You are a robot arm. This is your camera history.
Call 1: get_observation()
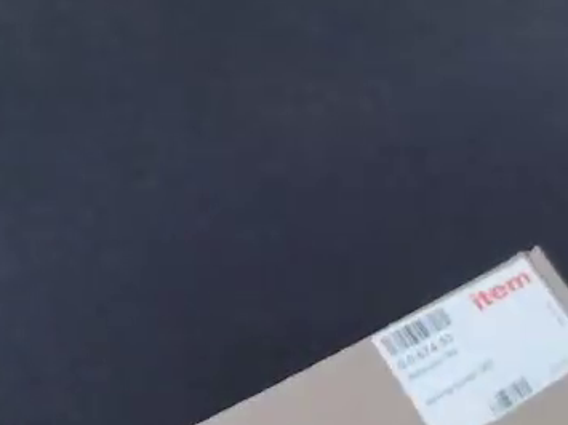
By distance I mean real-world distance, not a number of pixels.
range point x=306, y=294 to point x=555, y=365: 14 centimetres
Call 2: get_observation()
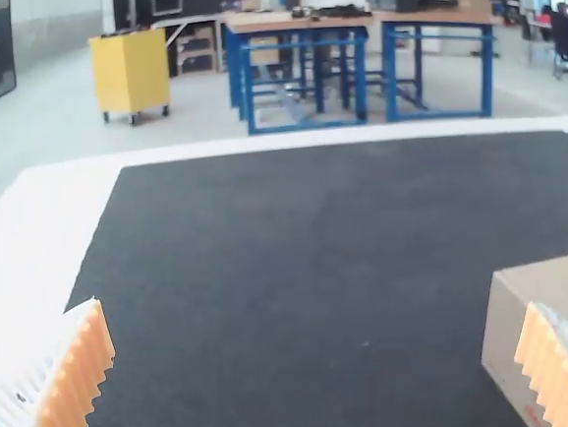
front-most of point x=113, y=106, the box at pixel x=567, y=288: the box at pixel x=567, y=288
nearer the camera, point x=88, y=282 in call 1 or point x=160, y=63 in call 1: point x=88, y=282 in call 1
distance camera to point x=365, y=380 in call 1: 27 centimetres
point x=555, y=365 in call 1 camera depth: 28 centimetres
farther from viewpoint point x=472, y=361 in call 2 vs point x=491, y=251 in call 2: point x=491, y=251 in call 2
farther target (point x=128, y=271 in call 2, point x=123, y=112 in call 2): point x=123, y=112 in call 2
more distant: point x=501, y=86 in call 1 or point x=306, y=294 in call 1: point x=501, y=86 in call 1
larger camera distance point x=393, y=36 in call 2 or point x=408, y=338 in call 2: point x=393, y=36 in call 2
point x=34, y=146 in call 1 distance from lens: 41 centimetres
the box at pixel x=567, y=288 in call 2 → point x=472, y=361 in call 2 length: 11 centimetres
